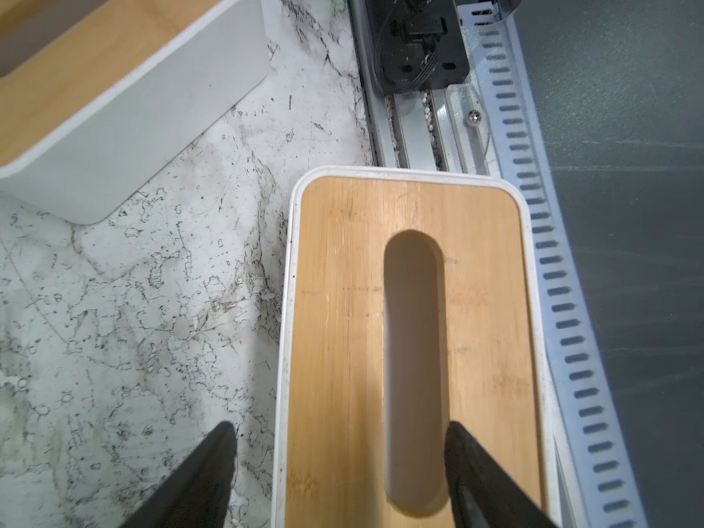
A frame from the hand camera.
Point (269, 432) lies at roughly 17.1 centimeters from the camera.
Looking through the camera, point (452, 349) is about 14.0 centimeters away.
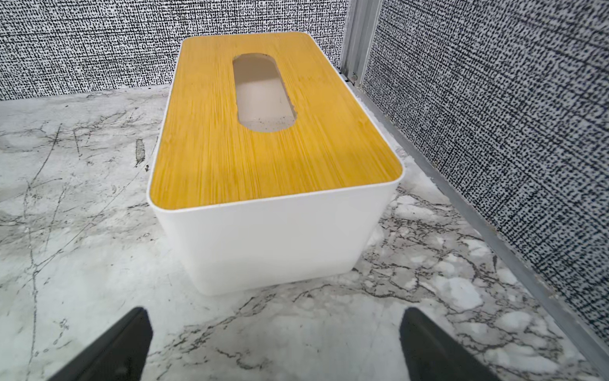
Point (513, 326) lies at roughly 19.4 centimeters from the camera.
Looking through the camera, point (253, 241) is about 14.3 centimeters away.
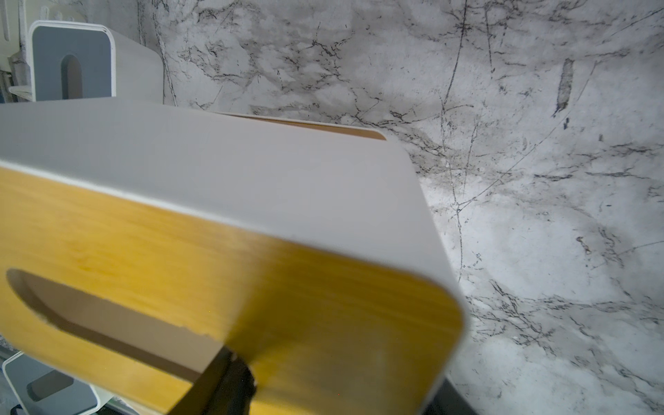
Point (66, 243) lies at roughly 6.6 centimeters from the camera.
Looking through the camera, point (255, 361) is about 6.3 centimeters away.
